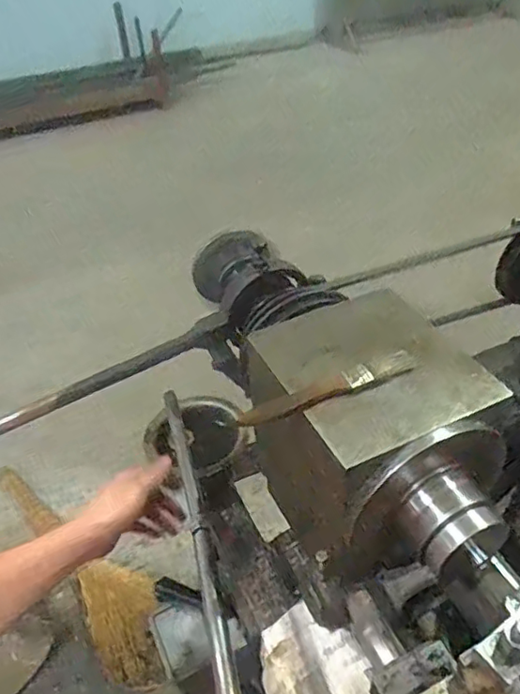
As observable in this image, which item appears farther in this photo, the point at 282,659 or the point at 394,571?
the point at 282,659

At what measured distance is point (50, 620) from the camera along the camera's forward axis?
4.468 feet

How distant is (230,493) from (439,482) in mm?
371

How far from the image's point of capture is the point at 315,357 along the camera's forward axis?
0.503 metres

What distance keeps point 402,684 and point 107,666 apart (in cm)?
106.6

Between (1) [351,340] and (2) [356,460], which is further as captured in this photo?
(1) [351,340]

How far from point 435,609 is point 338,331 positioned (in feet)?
0.900

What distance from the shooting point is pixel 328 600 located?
521 mm

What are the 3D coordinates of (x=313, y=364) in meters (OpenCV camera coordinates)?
(0.046, 0.015, 0.499)

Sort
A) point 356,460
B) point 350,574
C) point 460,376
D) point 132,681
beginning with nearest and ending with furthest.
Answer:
point 356,460, point 460,376, point 350,574, point 132,681

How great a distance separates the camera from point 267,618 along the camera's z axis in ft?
2.122

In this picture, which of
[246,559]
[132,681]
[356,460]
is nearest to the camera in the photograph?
[356,460]

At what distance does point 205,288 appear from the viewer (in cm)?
74.7

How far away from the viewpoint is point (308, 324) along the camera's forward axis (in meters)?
0.535

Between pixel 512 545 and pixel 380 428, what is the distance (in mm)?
387

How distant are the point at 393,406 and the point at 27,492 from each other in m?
1.541

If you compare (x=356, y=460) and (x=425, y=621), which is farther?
(x=425, y=621)

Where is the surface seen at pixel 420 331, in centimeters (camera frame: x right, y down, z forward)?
(14.1, -1.4, 51.3)

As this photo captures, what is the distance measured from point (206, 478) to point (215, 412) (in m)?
0.101

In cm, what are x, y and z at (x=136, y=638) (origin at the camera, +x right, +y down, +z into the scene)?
(-27.9, 66.0, 132.5)

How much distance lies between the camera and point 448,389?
46.5cm

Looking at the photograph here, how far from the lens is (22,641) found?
1330 millimetres

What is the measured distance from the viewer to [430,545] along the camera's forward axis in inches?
16.88
